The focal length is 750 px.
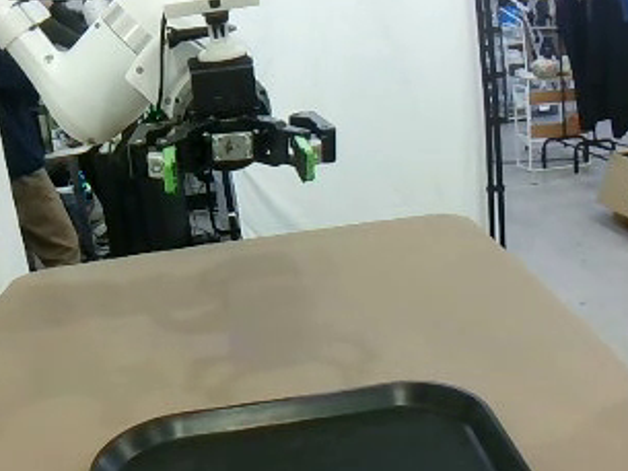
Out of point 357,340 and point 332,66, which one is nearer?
point 357,340

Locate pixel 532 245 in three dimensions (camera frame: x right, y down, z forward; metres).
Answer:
(1.062, 0.042, 3.552)

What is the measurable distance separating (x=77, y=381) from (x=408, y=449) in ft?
0.980

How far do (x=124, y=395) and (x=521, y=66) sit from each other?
478.8 cm

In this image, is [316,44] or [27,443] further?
[316,44]

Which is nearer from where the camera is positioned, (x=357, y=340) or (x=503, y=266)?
(x=357, y=340)

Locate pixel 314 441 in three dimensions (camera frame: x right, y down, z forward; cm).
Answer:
(0.2, 13.0, 46.5)

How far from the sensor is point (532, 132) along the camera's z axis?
16.147 ft

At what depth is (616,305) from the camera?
281.8 centimetres

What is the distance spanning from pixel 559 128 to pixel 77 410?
480.6cm

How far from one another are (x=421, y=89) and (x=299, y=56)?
11.22 inches

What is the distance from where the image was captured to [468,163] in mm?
1748

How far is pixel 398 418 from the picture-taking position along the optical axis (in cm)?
48.4

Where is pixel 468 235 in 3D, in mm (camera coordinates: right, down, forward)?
(179, -1, 859)

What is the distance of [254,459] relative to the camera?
1.484 feet

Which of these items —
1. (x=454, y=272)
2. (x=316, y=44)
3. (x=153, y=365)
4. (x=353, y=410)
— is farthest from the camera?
(x=316, y=44)

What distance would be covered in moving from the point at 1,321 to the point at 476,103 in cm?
125.5

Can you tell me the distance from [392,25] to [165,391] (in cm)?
124.0

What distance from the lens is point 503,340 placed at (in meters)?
0.581

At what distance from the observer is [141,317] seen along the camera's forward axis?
0.726 m

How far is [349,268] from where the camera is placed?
31.09 inches

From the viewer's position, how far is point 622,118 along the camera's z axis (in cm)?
401.5

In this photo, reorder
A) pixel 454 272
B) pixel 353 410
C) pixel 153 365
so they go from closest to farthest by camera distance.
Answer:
pixel 353 410 → pixel 153 365 → pixel 454 272
